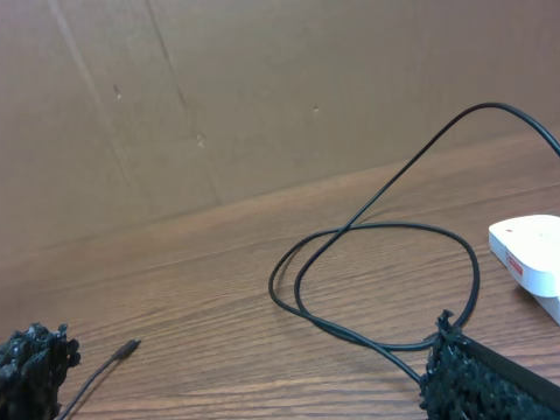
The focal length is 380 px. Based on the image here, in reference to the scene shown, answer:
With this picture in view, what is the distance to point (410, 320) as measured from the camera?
12.98 inches

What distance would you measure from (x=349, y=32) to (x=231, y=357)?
453 mm

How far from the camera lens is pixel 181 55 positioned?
0.56m

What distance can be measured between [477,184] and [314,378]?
33.3 cm

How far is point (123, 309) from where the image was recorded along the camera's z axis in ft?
1.49

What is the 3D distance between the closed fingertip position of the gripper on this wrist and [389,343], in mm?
251

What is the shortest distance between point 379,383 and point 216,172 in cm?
43.6

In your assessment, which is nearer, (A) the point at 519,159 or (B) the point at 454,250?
(B) the point at 454,250

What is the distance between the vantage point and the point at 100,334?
1.385ft

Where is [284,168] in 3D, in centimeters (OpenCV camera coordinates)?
(0.6, -6.8, 62.6)

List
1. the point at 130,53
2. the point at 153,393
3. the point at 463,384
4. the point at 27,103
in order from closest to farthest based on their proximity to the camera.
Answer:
the point at 463,384 < the point at 153,393 < the point at 130,53 < the point at 27,103

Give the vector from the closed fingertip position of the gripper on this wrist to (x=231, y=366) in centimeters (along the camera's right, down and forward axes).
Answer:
(-3.5, 10.5, 23.8)

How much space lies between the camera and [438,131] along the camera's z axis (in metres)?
0.59

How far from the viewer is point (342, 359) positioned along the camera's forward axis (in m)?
0.31

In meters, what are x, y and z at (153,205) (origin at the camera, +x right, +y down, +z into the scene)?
(-0.228, -0.007, 0.665)

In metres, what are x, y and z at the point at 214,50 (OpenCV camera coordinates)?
(-0.098, -0.236, 0.551)

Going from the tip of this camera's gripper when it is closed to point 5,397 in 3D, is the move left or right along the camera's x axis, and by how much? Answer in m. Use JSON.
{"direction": "left", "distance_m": 0.045}

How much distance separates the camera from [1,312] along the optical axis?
0.53 metres

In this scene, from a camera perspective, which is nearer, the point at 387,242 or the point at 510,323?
the point at 510,323

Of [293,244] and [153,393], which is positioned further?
[293,244]

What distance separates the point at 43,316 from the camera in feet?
1.60

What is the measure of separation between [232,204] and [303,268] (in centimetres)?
25.0

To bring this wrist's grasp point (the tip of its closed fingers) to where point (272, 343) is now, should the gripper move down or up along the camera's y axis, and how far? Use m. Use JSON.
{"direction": "down", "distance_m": 0.087}

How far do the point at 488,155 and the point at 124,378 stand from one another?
539 mm

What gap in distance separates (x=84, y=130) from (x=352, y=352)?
1.795 feet

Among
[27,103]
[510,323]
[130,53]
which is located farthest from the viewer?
[27,103]

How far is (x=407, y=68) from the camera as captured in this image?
21.88 inches
